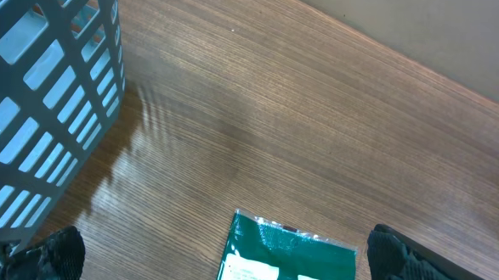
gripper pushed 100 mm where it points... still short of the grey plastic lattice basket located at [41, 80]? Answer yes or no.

no

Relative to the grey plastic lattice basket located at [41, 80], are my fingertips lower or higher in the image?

lower

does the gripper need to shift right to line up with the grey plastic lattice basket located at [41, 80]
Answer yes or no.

no

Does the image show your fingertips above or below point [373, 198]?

below

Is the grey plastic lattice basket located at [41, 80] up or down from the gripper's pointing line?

up

